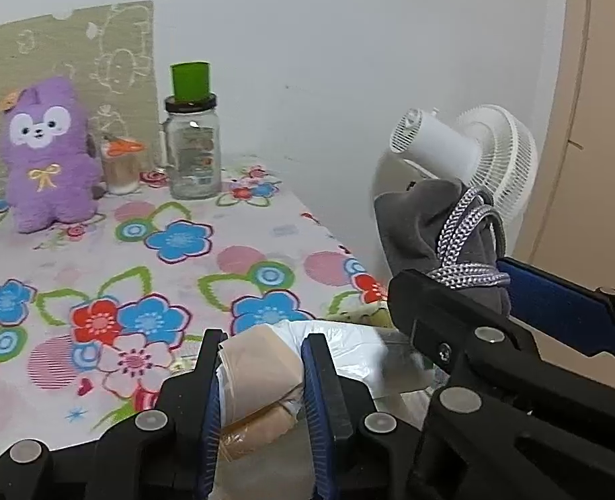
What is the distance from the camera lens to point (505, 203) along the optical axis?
25.67 inches

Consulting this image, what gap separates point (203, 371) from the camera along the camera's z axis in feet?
0.312

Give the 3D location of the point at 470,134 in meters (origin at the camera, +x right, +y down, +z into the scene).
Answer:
(0.319, -0.217, 0.735)

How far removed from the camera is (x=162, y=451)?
6.9cm

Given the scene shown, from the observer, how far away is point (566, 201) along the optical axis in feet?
3.361

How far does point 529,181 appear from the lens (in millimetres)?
643

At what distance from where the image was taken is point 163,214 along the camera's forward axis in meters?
0.527

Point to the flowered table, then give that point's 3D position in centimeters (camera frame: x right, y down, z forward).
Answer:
(41, 304), at (-27.2, 5.9, 36.1)

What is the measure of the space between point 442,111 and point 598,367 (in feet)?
2.953

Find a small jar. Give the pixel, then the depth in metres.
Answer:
[121,166], 0.547 metres

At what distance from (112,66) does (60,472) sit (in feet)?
2.061

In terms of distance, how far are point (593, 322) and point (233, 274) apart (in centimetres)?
36.7

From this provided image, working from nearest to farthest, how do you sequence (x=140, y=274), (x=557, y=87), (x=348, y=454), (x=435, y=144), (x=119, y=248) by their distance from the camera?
(x=348, y=454)
(x=140, y=274)
(x=119, y=248)
(x=435, y=144)
(x=557, y=87)

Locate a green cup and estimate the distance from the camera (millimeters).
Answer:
(191, 82), 486 millimeters

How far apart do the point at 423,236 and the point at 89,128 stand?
0.610 m

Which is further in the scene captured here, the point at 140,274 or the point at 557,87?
the point at 557,87

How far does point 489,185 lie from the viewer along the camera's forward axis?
2.196ft

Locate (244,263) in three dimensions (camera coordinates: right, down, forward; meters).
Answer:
(-0.069, 0.015, 0.449)

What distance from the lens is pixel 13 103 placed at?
0.450m

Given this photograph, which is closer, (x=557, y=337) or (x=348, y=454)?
(x=348, y=454)

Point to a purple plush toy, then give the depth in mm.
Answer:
[48,156], 454 mm
